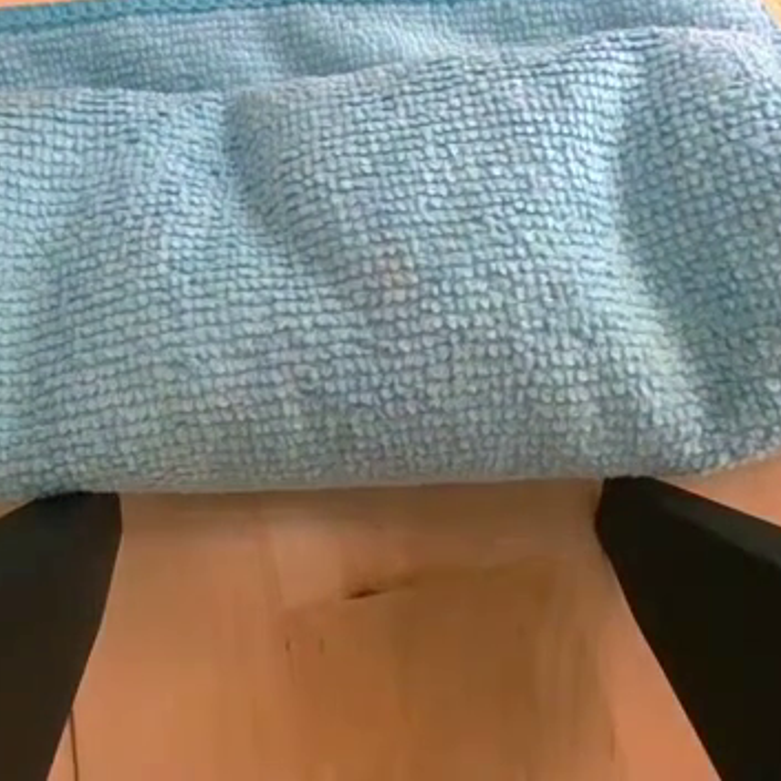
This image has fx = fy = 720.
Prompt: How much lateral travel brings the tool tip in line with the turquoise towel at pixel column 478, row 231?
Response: Right: 1.0 cm

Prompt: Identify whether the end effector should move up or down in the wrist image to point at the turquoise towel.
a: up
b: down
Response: a

